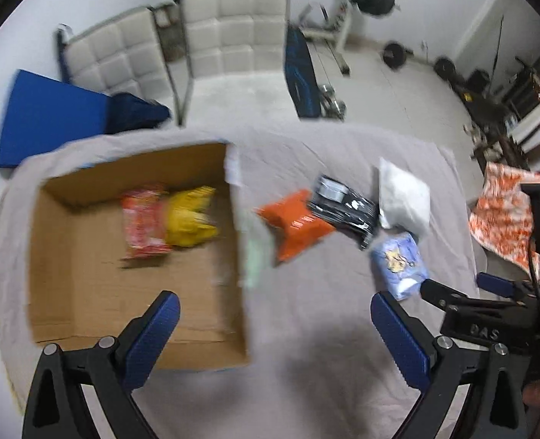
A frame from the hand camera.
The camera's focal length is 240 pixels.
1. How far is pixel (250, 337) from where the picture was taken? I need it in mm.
297
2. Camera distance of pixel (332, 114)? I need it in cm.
127.5
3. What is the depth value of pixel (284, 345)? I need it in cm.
29.7
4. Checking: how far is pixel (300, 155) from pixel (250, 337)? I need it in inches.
11.5
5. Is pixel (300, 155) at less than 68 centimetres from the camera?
Yes.
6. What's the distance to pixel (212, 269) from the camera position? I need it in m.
0.321
